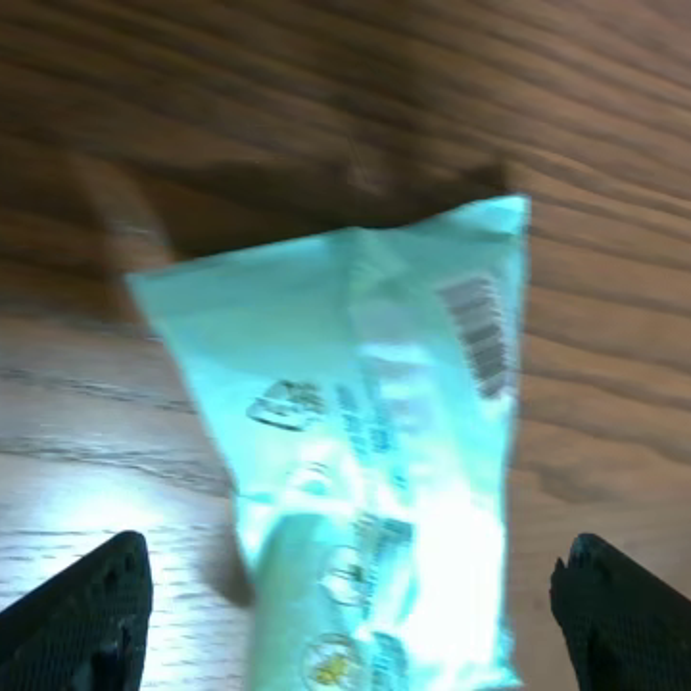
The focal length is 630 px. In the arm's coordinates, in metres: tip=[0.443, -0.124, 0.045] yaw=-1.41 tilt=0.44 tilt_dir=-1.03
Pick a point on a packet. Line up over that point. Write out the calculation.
Packet: at (340, 333)
Spot straight below the gripper: (280, 471)
Gap right in the picture ≈ 0.013 m
Gap up in the picture ≈ 0.028 m
Picture right, in the arm's axes = (cos(yaw), sin(yaw)) = (cos(-1.41), sin(-1.41)) = (0.160, -0.987)
Picture up, in the arm's axes = (-sin(yaw), cos(yaw)) = (0.987, 0.160)
Move = gap right × picture right + gap up × picture up = 0.013 × (0.160, -0.987) + 0.028 × (0.987, 0.160) = (0.030, -0.008) m
Target = tip + move = (0.443, -0.124) + (0.030, -0.008) = (0.473, -0.132) m
Distance to move = √(0.030² + (-0.008)²) = 0.031 m
Lined up before moving (within 0.02 m)? 0.031 ≥ 0.02, so no
